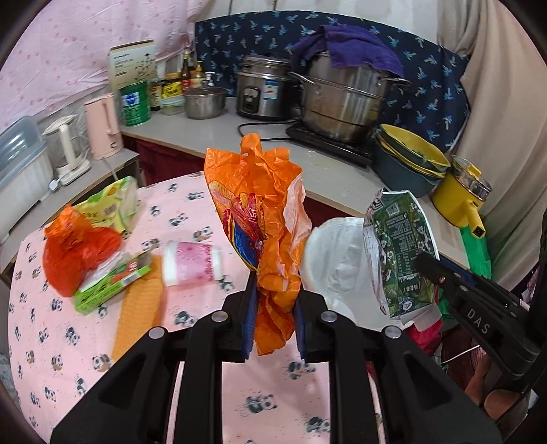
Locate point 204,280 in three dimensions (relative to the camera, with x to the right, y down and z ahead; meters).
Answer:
(-0.100, 0.085, 0.284)

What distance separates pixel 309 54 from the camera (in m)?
0.436

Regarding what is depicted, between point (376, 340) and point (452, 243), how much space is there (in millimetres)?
539

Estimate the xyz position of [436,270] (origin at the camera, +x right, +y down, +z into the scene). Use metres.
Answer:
(0.133, 0.040, 0.131)

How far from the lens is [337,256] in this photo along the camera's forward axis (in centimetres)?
47.1

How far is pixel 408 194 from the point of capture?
16.6 cm

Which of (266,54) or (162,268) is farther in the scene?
(266,54)

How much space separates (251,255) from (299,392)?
21.5cm

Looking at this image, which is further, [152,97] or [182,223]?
[152,97]

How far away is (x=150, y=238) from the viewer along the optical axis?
1.129 ft

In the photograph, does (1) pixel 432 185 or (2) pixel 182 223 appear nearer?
(2) pixel 182 223

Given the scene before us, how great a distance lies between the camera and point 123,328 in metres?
0.200

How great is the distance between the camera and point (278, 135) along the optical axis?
66.2cm

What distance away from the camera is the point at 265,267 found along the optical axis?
0.320 feet

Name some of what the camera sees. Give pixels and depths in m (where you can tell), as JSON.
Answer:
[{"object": "table", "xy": [191, 204], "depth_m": 0.415}, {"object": "packet", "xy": [109, 204], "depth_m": 0.305}, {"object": "cup", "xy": [191, 261], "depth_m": 0.282}, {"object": "crumpled bag", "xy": [79, 249]}, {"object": "small box", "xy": [113, 290], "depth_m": 0.228}]

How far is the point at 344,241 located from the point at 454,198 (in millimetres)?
368

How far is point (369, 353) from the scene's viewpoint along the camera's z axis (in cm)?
6.2

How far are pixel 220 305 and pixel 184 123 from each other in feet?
2.313
